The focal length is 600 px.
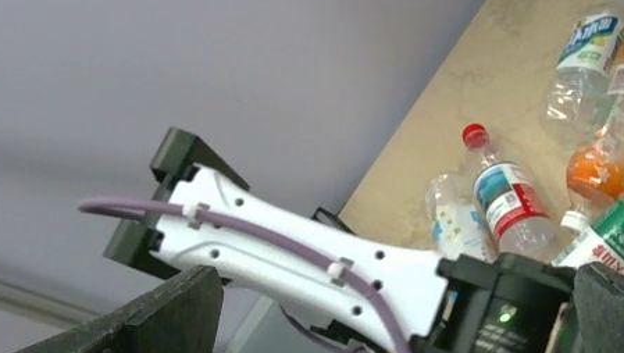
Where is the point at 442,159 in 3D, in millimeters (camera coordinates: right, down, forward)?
(185, -24, 833)

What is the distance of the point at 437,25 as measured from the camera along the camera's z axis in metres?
0.950

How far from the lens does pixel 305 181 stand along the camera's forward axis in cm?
96.2

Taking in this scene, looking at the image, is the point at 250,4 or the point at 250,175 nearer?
the point at 250,4

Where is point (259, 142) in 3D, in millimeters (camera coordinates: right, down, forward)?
(-74, -49, 912)

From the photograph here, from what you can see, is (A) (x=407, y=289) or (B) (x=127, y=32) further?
(B) (x=127, y=32)

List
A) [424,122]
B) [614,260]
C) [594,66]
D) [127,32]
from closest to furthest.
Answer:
[614,260] < [594,66] < [127,32] < [424,122]

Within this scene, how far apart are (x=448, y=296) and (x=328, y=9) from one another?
0.639 metres

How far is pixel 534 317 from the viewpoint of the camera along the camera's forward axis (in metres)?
0.300

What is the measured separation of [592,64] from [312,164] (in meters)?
0.464

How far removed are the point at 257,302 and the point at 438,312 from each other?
0.712 metres

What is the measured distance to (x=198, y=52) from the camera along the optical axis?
0.840 m

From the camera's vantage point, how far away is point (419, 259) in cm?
32.7

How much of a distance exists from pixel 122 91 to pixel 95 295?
299 mm

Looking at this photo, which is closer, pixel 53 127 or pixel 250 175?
pixel 53 127

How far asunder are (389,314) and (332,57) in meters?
0.642

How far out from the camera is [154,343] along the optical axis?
0.113 m

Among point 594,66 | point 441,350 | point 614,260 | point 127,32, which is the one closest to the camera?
point 441,350

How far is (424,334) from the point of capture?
313 mm

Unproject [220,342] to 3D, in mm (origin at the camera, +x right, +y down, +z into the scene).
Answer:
(-146, 272, 998)

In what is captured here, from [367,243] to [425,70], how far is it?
68.2cm

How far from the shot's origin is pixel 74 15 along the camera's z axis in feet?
2.541

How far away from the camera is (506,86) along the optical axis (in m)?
0.800
